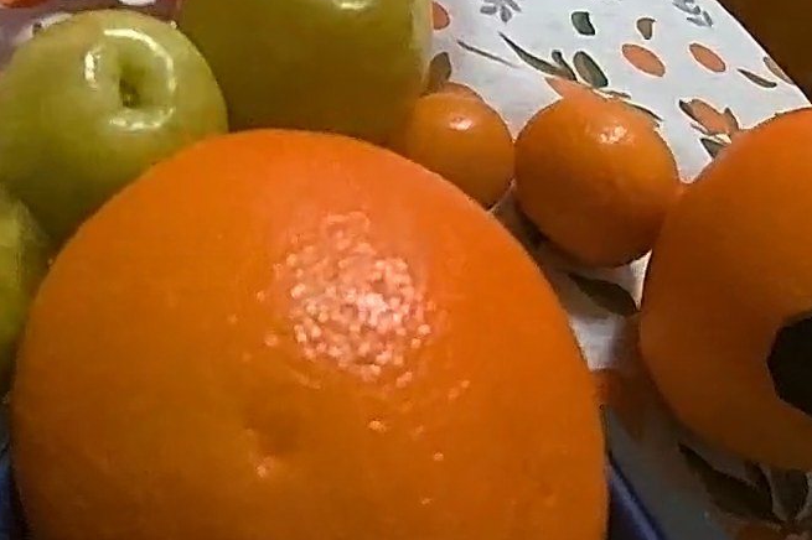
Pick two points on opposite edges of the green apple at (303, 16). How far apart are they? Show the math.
Physical span ≈ 5.2 cm
Edge pixels: (181, 4), (429, 30)
Span in pixels = √((429 - 181)² + (30 - 4)²) = 249 px
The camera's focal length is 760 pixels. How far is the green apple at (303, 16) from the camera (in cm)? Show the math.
Distance from the camera = focal length · physical span / span in pixels = 760 · 5.2 / 249 = 15.9 cm
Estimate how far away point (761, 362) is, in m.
0.125
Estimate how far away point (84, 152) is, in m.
0.123
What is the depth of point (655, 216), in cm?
16.9
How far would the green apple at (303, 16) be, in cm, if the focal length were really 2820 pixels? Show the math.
Distance from the camera = focal length · physical span / span in pixels = 2820 · 5.2 / 249 = 58.9 cm
